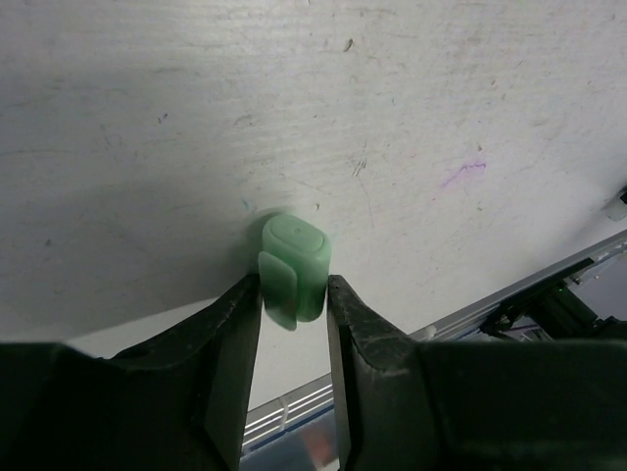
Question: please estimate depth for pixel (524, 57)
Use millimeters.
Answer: 134

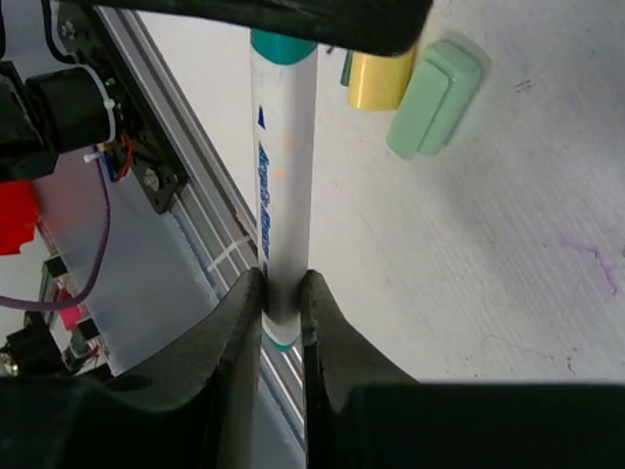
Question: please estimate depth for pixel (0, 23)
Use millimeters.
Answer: 389

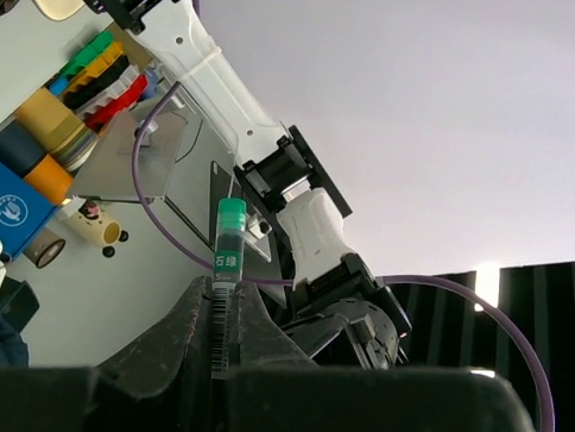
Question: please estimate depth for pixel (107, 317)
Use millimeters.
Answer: 2763

